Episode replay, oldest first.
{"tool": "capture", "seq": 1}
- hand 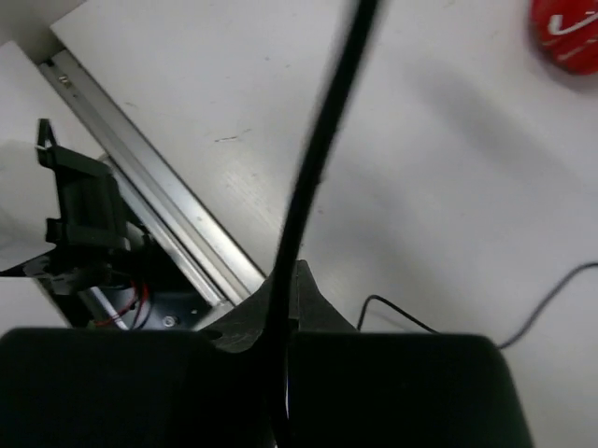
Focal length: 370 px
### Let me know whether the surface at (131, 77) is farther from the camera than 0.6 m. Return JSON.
{"estimate": false}

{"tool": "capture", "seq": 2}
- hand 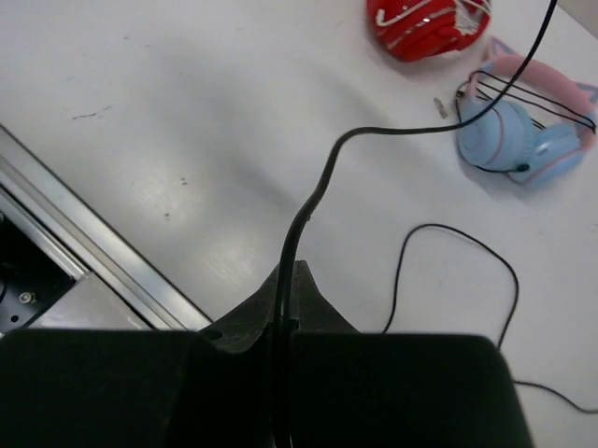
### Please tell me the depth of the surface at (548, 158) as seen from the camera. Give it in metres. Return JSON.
{"estimate_m": 0.408}

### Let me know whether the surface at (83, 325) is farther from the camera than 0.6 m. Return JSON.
{"estimate": false}

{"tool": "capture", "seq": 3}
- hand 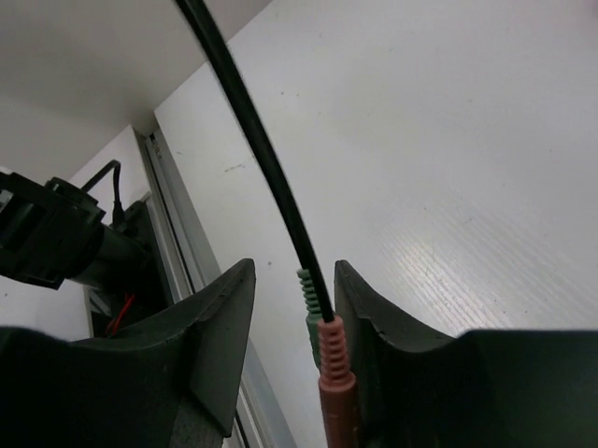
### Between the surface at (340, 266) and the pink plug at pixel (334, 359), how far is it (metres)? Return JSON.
{"estimate_m": 0.053}

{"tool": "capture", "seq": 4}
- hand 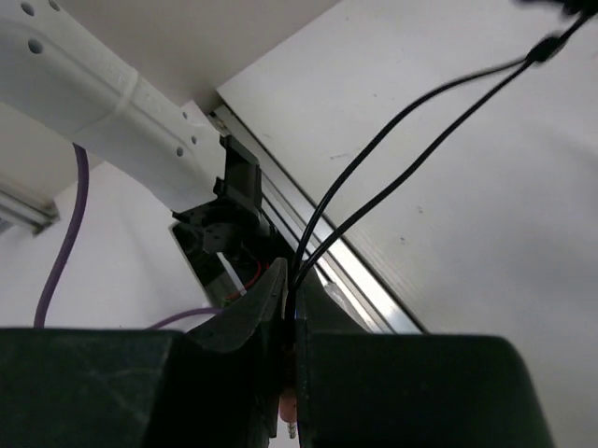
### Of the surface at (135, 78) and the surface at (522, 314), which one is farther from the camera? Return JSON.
{"estimate": "surface at (522, 314)"}

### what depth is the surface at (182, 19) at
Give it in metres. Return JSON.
{"estimate_m": 0.493}

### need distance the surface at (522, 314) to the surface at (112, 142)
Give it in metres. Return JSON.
{"estimate_m": 0.370}

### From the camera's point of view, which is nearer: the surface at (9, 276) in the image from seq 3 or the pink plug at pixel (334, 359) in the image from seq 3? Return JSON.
{"estimate": "pink plug at pixel (334, 359) in the image from seq 3"}

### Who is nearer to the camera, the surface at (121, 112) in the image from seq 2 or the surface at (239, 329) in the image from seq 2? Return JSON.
{"estimate": "surface at (239, 329) in the image from seq 2"}

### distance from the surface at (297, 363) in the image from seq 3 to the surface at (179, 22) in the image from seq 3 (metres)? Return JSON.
{"estimate_m": 0.500}

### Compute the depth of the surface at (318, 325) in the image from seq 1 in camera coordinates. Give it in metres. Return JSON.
{"estimate_m": 0.082}

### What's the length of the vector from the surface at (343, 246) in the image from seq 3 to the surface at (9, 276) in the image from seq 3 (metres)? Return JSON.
{"estimate_m": 0.261}

